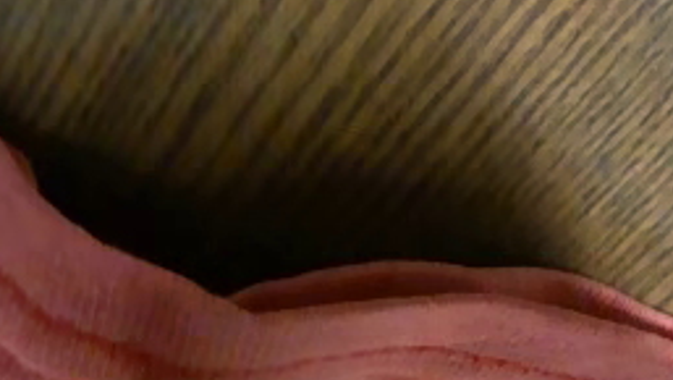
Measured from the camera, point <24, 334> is 0.092 meters away.
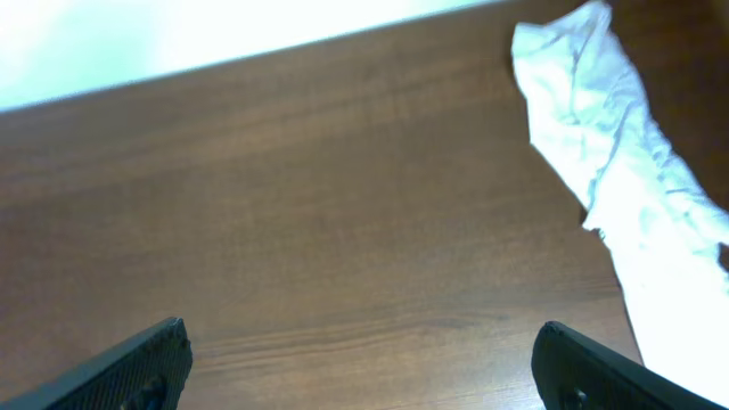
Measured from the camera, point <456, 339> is 0.430 meters away.
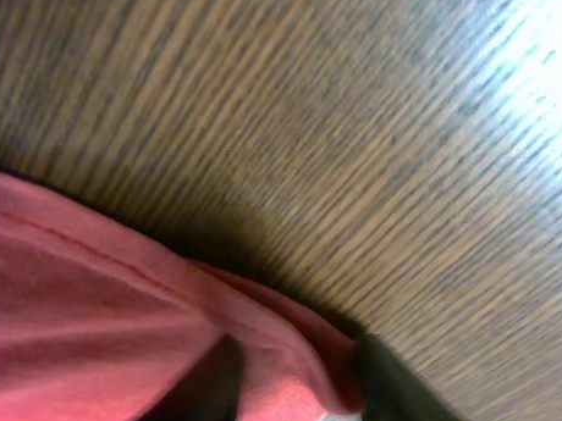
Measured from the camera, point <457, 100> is 0.067 meters away.
